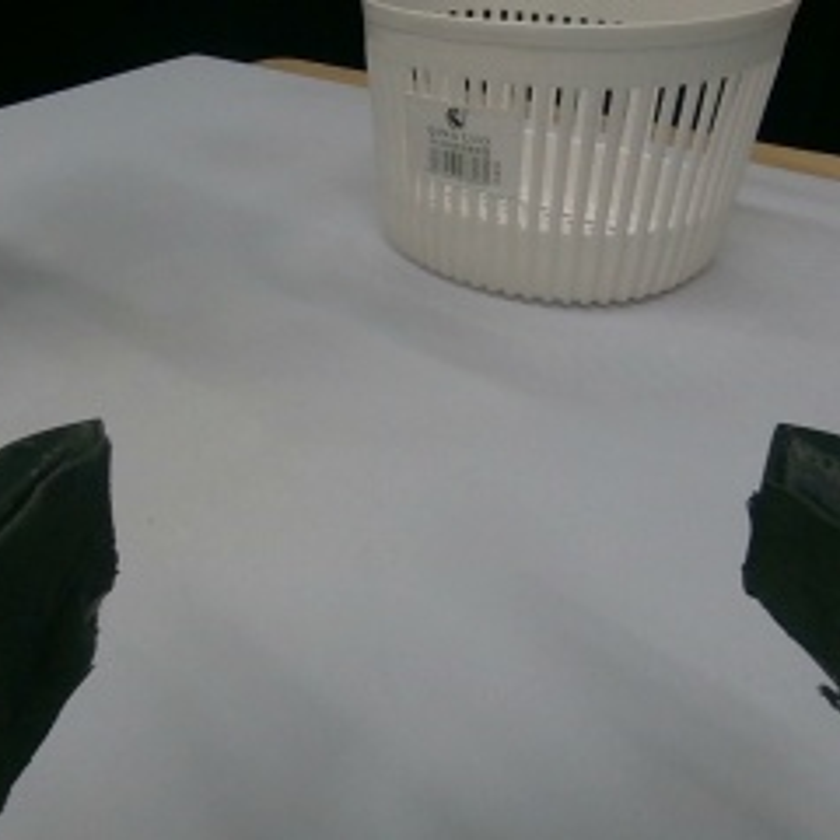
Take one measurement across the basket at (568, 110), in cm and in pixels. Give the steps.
Real span ≈ 13.8 cm
Edge pixels: (376, 152), (747, 152)
Span in pixels = 747 - 376 = 371 px
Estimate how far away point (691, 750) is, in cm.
15.4
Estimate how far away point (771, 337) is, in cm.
27.2
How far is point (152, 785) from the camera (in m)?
0.155
